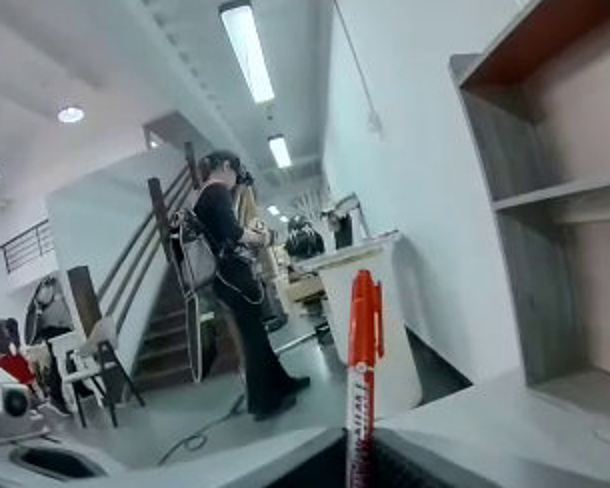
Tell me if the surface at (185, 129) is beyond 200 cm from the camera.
Yes
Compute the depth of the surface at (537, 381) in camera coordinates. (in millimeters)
Around 271 mm
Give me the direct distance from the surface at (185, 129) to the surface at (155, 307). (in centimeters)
Around 276.1 cm
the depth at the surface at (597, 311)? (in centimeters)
Around 23.7 cm
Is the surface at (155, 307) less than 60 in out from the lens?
No
